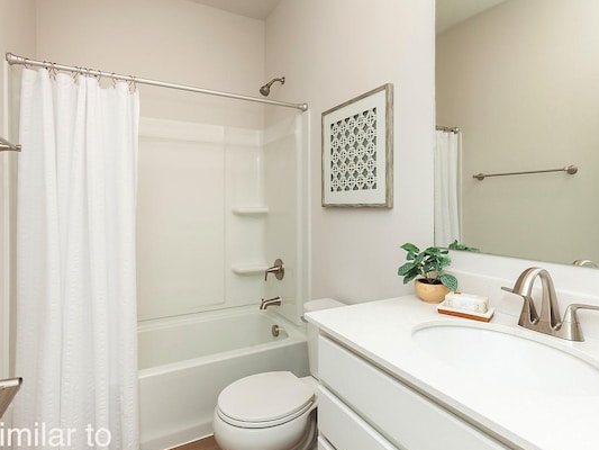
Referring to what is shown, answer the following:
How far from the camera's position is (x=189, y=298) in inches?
93.2

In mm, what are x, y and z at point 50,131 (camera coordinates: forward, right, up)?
(1403, -1068, 403)

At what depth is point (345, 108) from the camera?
162 cm

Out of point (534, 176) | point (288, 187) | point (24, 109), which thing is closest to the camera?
point (534, 176)

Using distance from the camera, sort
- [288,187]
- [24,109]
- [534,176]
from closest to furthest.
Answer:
[534,176] < [24,109] < [288,187]

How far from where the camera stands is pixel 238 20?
2478mm

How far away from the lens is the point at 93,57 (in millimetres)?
2062

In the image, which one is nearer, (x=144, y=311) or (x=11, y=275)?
(x=11, y=275)

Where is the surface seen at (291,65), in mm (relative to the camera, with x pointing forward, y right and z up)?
(2181, -51, 1073)

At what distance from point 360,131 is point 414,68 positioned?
0.35 metres

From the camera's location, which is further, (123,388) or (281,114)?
(281,114)

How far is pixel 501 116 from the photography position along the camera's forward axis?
40.7 inches

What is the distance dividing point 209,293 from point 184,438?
0.95m

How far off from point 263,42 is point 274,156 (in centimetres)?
98

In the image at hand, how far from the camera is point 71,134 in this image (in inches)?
57.5

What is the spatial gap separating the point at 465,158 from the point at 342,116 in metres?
0.70

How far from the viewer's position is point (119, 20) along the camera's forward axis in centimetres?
212

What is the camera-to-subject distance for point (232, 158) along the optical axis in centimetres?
250

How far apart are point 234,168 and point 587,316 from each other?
2197mm

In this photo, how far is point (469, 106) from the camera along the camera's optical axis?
3.70 feet

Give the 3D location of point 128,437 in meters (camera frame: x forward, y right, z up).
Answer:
(1.47, -0.76, -0.94)

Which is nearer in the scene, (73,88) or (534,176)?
(534,176)

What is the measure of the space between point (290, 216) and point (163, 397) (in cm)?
123
